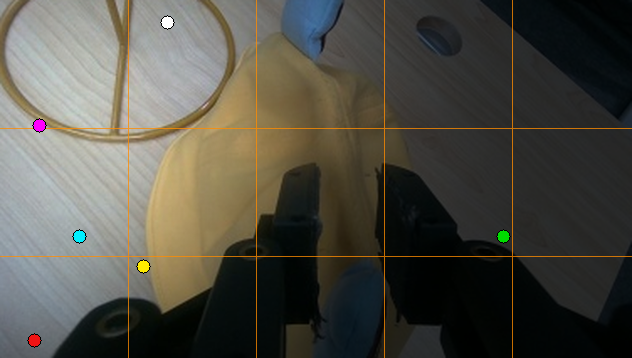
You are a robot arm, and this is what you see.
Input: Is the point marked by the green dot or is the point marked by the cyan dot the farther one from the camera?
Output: the point marked by the green dot
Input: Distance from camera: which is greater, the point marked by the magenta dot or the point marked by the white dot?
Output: the point marked by the white dot
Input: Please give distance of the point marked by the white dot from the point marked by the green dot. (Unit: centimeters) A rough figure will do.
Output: 32 centimeters
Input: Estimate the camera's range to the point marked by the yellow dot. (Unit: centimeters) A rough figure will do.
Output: 22 centimeters
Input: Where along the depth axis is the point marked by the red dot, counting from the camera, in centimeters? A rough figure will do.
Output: 19 centimeters
